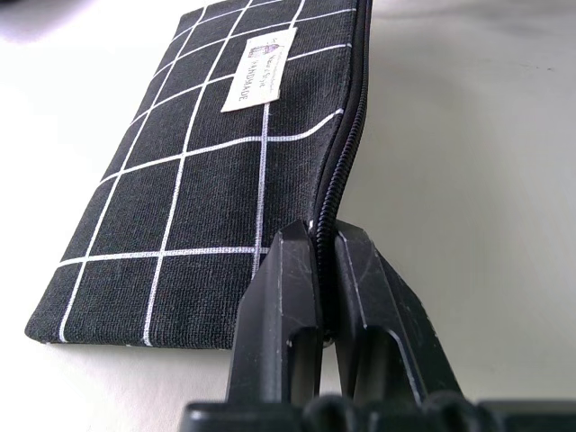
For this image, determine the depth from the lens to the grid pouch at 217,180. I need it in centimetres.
13.1cm

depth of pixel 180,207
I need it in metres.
0.132m

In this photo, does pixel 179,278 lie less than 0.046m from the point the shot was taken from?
no

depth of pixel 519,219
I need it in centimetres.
14.5cm

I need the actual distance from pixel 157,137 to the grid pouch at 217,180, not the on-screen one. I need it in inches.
2.0in

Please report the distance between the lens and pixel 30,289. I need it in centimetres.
14.7cm

